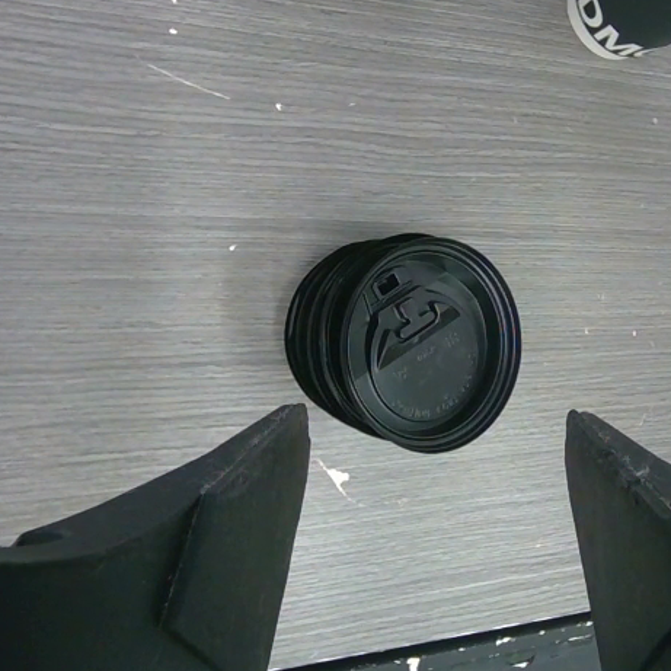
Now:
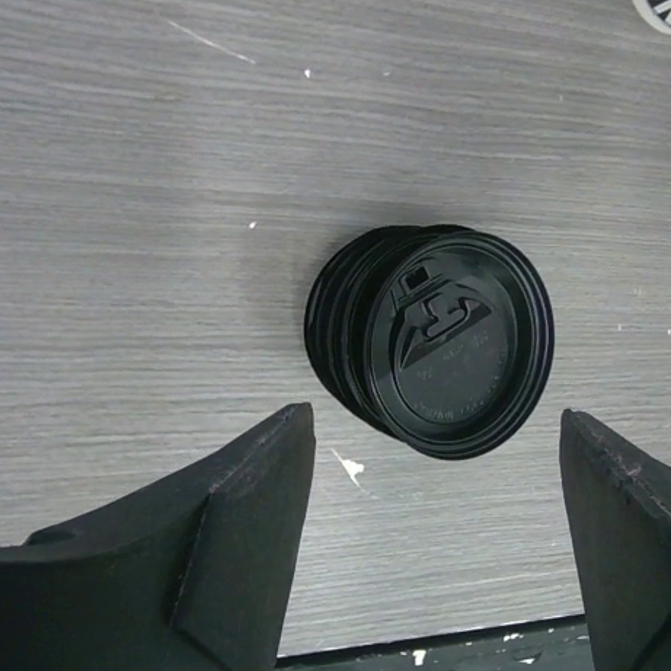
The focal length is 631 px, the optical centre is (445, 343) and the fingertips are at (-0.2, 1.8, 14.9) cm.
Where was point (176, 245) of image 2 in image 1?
[161, 269]
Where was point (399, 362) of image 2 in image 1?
[375, 363]
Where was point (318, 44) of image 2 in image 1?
[286, 80]
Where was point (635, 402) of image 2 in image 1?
[607, 402]
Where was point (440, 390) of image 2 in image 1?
[416, 389]
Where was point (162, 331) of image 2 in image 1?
[149, 351]
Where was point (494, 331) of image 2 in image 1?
[464, 332]
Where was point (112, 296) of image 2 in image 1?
[101, 319]
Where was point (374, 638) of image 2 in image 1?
[368, 647]
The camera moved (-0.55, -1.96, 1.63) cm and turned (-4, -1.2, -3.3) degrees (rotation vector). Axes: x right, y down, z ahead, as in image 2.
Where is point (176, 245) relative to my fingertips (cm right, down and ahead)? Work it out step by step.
Same point in image 1: (161, 269)
Lens distortion: small
Corrected for the turn = (161, 269) rotated by (4, 1.2, 3.3) degrees = (180, 209)
Disparity in y = 209 - 245 = -36 px
Pixels from centre = 209 - 343 = -134 px
Depth = (focal length * move down - pixels from centre * move ahead) / disparity = (631 * (-1.96) - (-134) * 1.63) / (-36) = (-1236.76 - (-218.42)) / (-36) = -1018.34 / (-36) = 28.3 cm
Right of the camera = (x - centre x) * depth / focal length = (176 - 445) * 28.3 / 631 = -12.1 cm
Down from the camera = (y - centre y) * depth / focal length = (245 - 343) * 28.3 / 631 = -4.4 cm
Offset = (right, down, depth) - fingertips = (-12.1, -4.4, 28.3) - (-0.2, 1.8, 14.9) = (-11.9, -6.2, 13.4) cm
Is that point where the fingertips would close? no
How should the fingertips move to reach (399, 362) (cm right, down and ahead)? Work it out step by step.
Same point in image 1: (375, 363)
Lens distortion: small
Corrected for the turn = (375, 363) rotated by (4, 1.2, 3.3) degrees = (389, 315)
Disparity in y = 315 - 362 = -47 px
Pixels from centre = 315 - 343 = -28 px
Depth = (focal length * move down - pixels from centre * move ahead) / disparity = (631 * (-1.96) - (-28) * 1.63) / (-47) = (-1236.76 - (-45.64)) / (-47) = -1191.12 / (-47) = 25.3 cm
Right of the camera = (x - centre x) * depth / focal length = (399 - 445) * 25.3 / 631 = -1.8 cm
Down from the camera = (y - centre y) * depth / focal length = (362 - 343) * 25.3 / 631 = 0.8 cm
Offset = (right, down, depth) - fingertips = (-1.8, 0.8, 25.3) - (-0.2, 1.8, 14.9) = (-1.6, -1.0, 10.4) cm
Is that point where the fingertips would close? no
